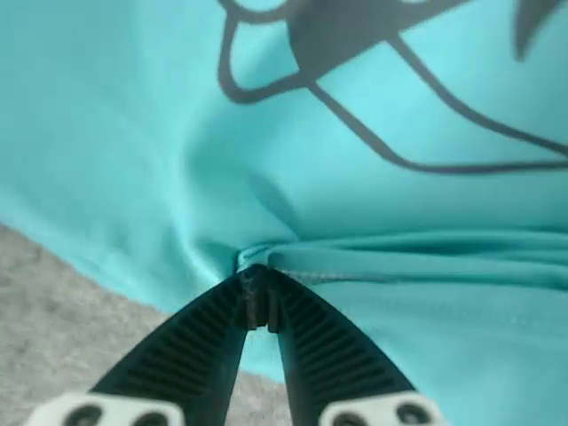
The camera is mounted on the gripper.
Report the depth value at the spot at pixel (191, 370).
9 centimeters
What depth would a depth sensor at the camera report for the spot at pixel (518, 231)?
11 centimeters
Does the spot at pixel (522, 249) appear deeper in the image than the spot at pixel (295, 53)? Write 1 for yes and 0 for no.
1
